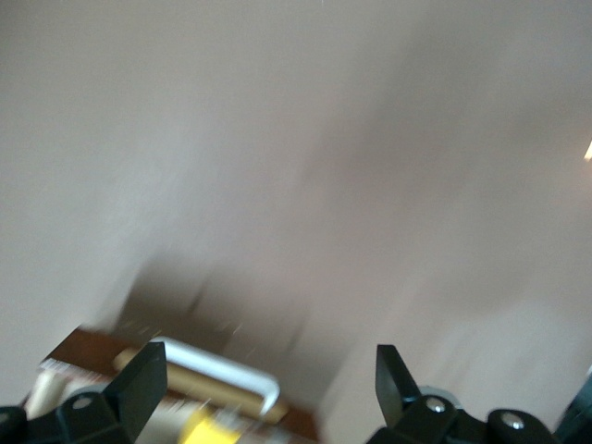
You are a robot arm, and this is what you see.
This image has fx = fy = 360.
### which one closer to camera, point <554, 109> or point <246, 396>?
point <246, 396>

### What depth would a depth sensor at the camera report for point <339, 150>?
approximately 52.7 centimetres

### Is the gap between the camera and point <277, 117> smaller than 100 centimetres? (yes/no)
yes

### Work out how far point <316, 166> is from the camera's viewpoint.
approximately 52.8 centimetres

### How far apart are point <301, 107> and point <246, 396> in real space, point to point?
approximately 39.1 centimetres

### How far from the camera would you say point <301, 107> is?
approximately 50.8 centimetres

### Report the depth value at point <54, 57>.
approximately 46.2 centimetres

